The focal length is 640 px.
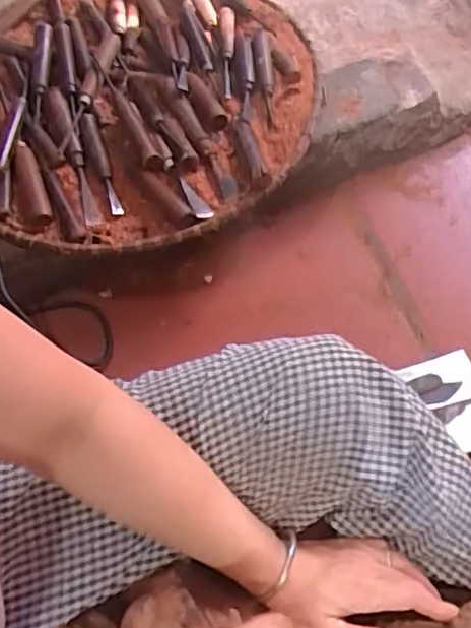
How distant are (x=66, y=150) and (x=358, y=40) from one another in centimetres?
47.4

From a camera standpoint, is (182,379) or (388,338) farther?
(388,338)

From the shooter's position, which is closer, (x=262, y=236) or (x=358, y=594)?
(x=358, y=594)

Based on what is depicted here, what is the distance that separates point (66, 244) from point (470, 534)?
0.50 meters

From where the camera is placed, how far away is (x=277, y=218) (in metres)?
0.84

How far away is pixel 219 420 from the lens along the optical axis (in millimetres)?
514

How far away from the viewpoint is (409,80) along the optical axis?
845 millimetres

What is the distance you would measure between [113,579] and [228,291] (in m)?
0.40

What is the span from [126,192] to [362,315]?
0.33 meters

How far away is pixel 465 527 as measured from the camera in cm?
53.9

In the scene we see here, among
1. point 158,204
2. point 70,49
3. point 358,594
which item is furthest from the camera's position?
point 70,49

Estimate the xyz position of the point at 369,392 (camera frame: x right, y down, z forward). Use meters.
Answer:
(0.108, 0.063, 0.519)

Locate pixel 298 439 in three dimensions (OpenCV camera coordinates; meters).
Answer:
(0.050, 0.099, 0.513)

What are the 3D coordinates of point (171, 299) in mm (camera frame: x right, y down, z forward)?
(-82, -19, 814)

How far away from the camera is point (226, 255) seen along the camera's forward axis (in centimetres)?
82.5

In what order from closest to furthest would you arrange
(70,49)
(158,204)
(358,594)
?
(358,594) < (158,204) < (70,49)

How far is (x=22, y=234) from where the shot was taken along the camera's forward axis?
72.6 cm

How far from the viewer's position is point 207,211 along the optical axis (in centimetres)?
73.1

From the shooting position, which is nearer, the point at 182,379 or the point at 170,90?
the point at 182,379

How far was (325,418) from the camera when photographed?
51.0cm

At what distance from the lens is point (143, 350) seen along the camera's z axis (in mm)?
831

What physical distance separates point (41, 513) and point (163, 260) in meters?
0.39

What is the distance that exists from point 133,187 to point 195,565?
0.42 metres
